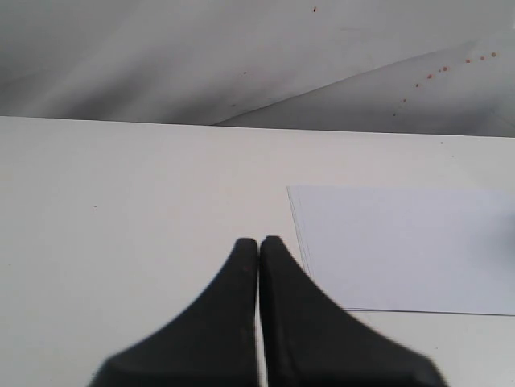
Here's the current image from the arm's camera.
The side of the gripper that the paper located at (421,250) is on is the right.
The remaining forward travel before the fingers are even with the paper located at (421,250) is 11.3 inches.
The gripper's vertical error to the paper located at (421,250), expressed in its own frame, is 6.4 inches down.
